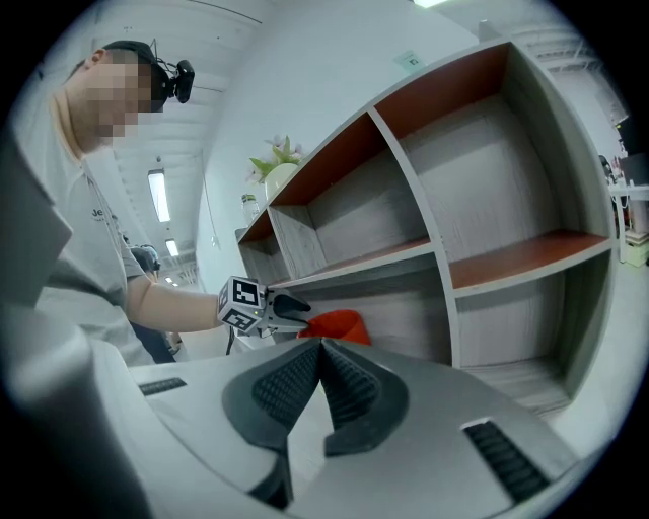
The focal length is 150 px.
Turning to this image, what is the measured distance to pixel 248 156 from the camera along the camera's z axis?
2.033 feet

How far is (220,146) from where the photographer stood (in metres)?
0.87

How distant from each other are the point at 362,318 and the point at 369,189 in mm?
347

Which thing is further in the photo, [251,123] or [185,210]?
[185,210]

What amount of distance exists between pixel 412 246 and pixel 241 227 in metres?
0.90

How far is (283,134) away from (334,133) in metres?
0.38

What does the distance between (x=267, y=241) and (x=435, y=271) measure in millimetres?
618

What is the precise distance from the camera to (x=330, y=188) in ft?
1.28

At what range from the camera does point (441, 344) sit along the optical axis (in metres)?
0.28

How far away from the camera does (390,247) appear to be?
31.6cm

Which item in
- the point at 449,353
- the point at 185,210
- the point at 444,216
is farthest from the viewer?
the point at 185,210

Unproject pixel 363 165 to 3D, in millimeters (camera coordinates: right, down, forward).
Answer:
(89, -215, 316)

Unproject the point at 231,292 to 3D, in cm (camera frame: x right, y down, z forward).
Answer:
(-16.4, 6.0, 24.3)

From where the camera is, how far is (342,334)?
1.504ft

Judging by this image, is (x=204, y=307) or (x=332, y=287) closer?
(x=204, y=307)

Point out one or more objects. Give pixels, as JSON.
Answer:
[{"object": "shelf cubbies", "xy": [488, 193]}]

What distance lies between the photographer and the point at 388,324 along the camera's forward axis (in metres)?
0.37

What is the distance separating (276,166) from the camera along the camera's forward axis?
1.200ft
